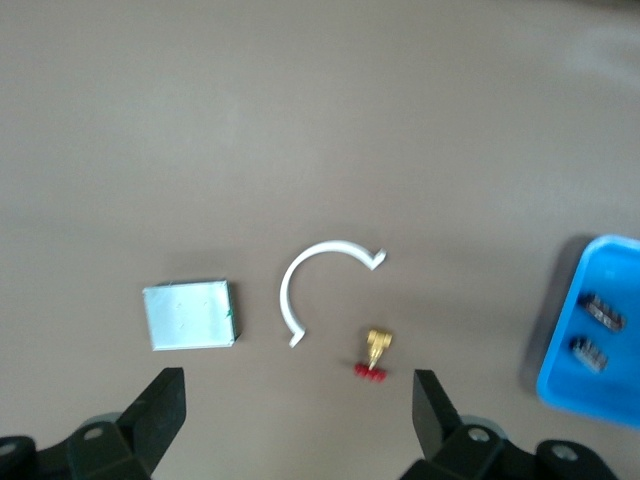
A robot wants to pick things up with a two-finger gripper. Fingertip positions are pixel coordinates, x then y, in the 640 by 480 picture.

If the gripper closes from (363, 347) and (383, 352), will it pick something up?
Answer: Yes

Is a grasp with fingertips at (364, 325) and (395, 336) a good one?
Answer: Yes

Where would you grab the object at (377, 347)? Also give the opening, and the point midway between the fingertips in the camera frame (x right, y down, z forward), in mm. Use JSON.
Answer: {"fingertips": [[362, 346], [385, 352]], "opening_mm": 38, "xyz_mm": [79, 164, 604]}

